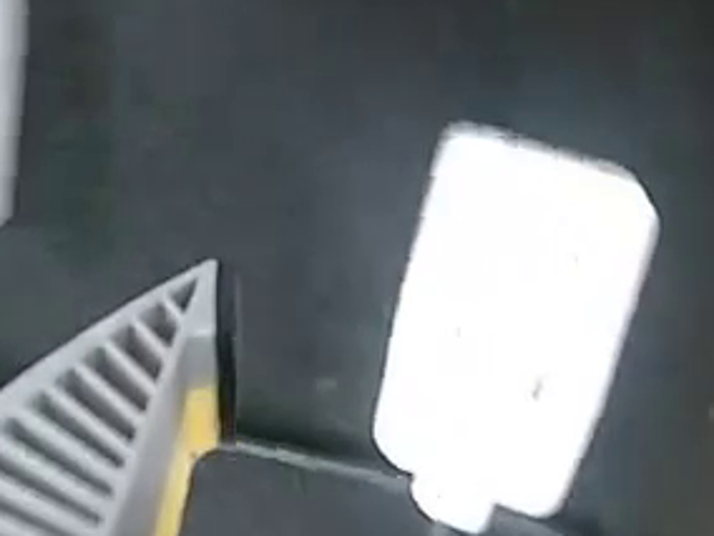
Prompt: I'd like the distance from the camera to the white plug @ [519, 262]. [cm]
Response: 18.0

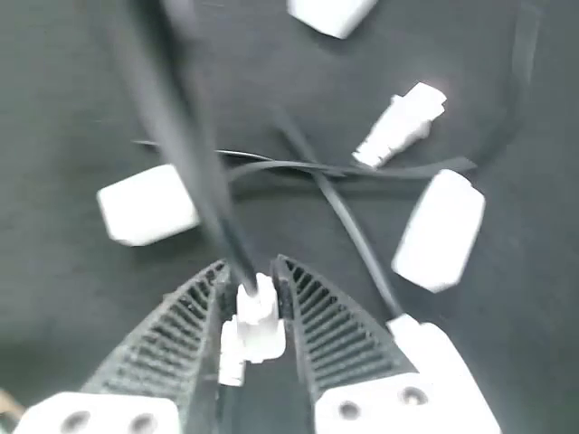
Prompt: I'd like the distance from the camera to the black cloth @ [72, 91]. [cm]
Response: 25.0

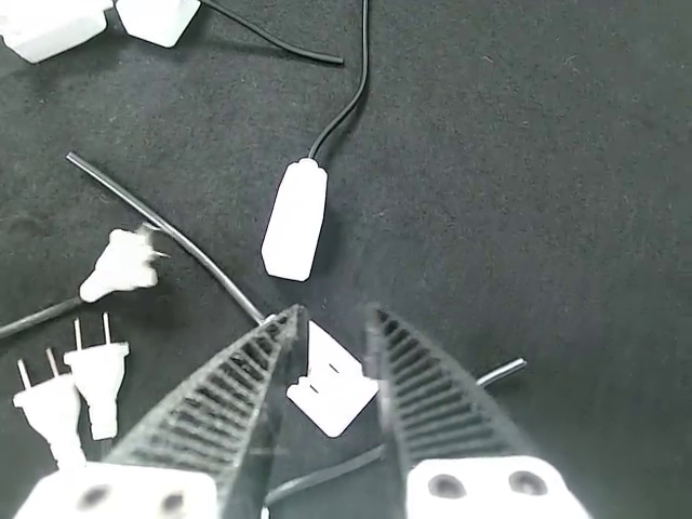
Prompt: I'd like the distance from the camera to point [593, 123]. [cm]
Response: 26.7

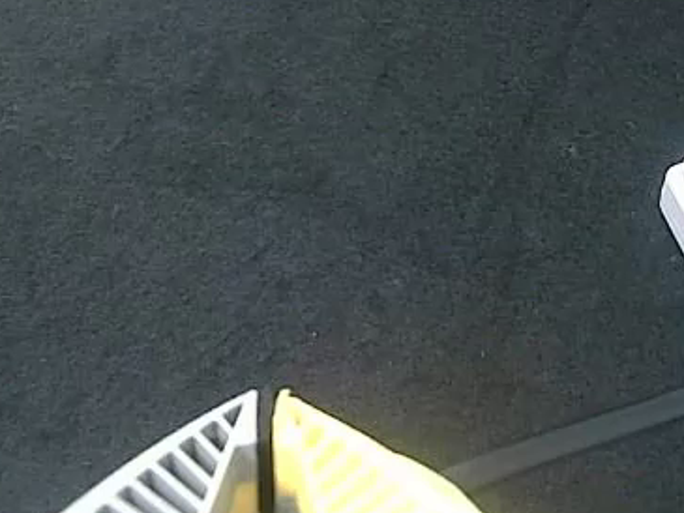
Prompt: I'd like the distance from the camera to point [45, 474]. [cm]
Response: 21.2

